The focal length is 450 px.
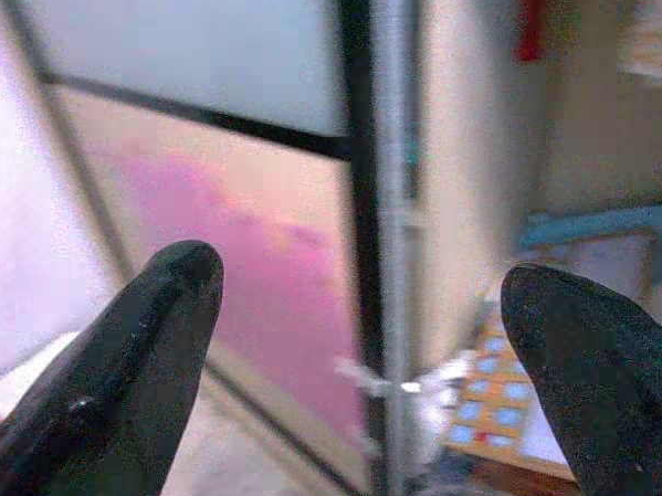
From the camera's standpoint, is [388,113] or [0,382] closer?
[388,113]

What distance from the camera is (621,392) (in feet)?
0.211

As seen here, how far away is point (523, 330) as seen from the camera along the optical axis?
95 millimetres

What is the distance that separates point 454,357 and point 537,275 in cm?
64.4

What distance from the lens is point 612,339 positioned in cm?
6.7

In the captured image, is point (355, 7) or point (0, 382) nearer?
point (355, 7)

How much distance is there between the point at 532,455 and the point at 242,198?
452 mm

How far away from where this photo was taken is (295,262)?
534mm

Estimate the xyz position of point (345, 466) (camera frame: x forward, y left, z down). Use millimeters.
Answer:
(736, -24, 353)

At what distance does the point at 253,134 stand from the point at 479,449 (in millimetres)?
464

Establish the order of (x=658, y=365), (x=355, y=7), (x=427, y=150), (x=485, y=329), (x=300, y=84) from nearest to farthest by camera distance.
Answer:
(x=658, y=365), (x=355, y=7), (x=300, y=84), (x=427, y=150), (x=485, y=329)

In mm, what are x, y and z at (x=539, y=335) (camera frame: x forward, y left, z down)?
(88, -41, 17)

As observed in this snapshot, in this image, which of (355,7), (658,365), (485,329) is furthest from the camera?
(485,329)

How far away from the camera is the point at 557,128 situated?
0.811 metres

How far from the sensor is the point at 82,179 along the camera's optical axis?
98.6 centimetres

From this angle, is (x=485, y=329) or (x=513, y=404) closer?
(x=513, y=404)

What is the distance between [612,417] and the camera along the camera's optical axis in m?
0.066

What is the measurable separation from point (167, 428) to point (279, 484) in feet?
3.028

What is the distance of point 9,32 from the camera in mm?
840

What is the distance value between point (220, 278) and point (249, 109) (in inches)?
15.83

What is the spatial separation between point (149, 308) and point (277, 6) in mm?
374

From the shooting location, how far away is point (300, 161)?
1.458 ft

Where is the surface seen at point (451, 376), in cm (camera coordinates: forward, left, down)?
(67.1, -17.9, 19.0)
